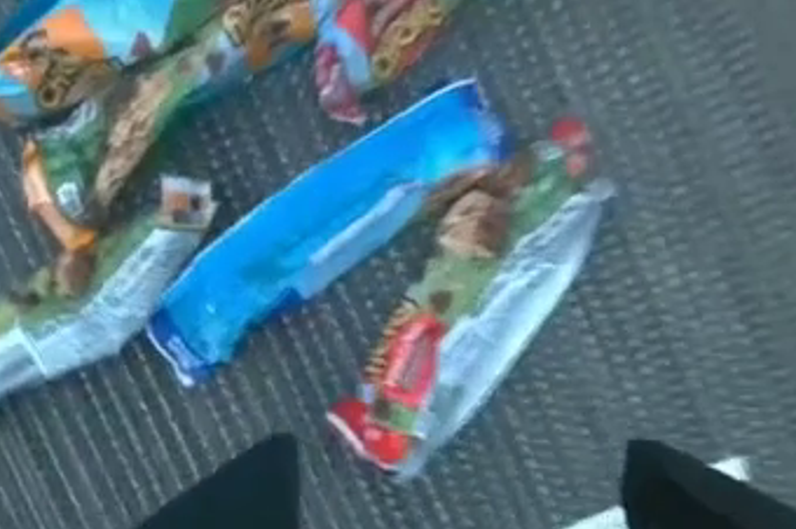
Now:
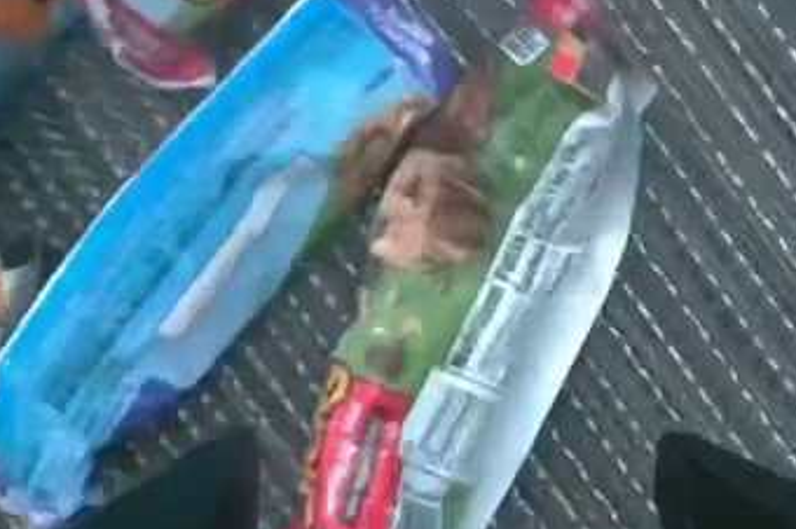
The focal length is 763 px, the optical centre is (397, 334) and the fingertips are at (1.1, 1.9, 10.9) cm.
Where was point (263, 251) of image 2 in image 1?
[378, 228]
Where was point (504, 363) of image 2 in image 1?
[500, 322]
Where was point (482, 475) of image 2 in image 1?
[474, 383]
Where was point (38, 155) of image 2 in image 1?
[231, 135]
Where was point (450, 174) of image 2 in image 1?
[492, 209]
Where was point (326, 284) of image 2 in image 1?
[399, 256]
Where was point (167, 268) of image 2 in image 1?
[324, 223]
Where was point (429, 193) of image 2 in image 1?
[478, 216]
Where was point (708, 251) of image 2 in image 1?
[618, 285]
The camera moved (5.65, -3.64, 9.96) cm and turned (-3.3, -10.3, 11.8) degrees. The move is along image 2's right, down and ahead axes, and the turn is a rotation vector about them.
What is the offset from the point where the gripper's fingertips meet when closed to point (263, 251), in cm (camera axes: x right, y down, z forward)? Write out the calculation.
Match in image 1: (378, 228)
Lens distortion: small
Without the rotation = (378, 228) rotated by (3.3, 10.3, -11.8) degrees = (489, 174)
Shift in x = 489 - 263 = 226 px
Pixels from centre = 489 - 397 = 92 px
Depth = (focal length · move right - pixels from centre · move ahead) / shift = (763 · 5.65 - 92 · 9.96) / 226 = (4310.95 - 916.32) / 226 = 3394.63 / 226 = 15.0 cm
Right of the camera = (x - centre x) · depth / focal length = (263 - 397) · 15.0 / 763 = -2.6 cm
Down from the camera = (y - centre y) · depth / focal length = (251 - 334) · 15.0 / 763 = -1.6 cm
From the fingertips = (right, down, depth) - fingertips = (-2.6, -1.6, 15.0) - (1.1, 1.9, 10.9) = (-3.7, -3.5, 4.1) cm
Between the fingers? no
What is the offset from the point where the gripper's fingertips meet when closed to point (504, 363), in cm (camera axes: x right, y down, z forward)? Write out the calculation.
Match in image 1: (500, 322)
Lens distortion: small
Without the rotation = (500, 322) rotated by (3.3, 10.3, -11.8) degrees = (635, 240)
Shift in x = 635 - 504 = 131 px
Pixels from centre = 635 - 397 = 238 px
Depth = (focal length · move right - pixels from centre · move ahead) / shift = (763 · 5.65 - 238 · 9.96) / 131 = (4310.95 - 2370.48) / 131 = 1940.47 / 131 = 14.8 cm
Right of the camera = (x - centre x) · depth / focal length = (504 - 397) · 14.8 / 763 = 2.1 cm
Down from the camera = (y - centre y) · depth / focal length = (363 - 334) · 14.8 / 763 = 0.6 cm
From the fingertips = (right, down, depth) - fingertips = (2.1, 0.6, 14.8) - (1.1, 1.9, 10.9) = (1.0, -1.3, 3.9) cm
Between the fingers? no
